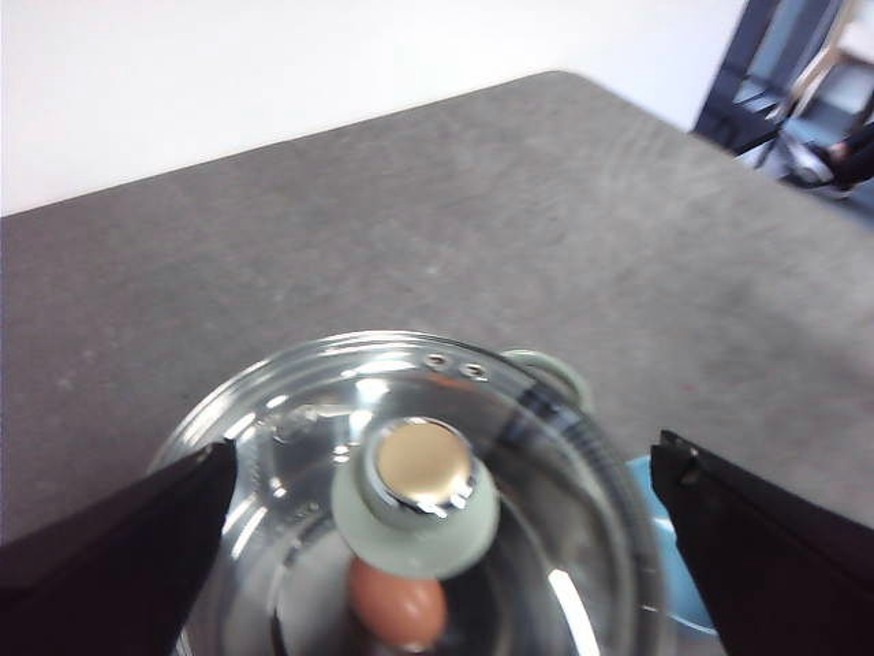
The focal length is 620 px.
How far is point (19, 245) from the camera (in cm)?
57.1
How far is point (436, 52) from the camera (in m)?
0.834
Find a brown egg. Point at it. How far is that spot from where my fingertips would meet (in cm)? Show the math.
Where the fingertips would meet: at (446, 454), depth ≈ 13.3 cm
Brown egg: at (402, 611), depth ≈ 32.1 cm
Forward = object depth − fingertip depth = 32.1 − 13.3 = 18.8 cm
Right of the fingertips ≈ -2.3 cm
Down from the fingertips ≈ 11.9 cm
Distance = √(forward² + right² + down²) = √(18.8² + (-2.3)² + 11.9²) = 22.4 cm
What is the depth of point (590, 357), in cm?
57.0
